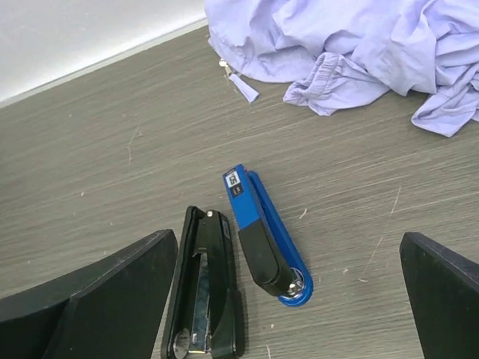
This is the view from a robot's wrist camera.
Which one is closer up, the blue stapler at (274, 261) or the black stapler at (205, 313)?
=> The blue stapler.
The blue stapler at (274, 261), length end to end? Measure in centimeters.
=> Approximately 15.0 centimeters.
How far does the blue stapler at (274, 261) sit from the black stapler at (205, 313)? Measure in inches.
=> Approximately 4.0 inches.
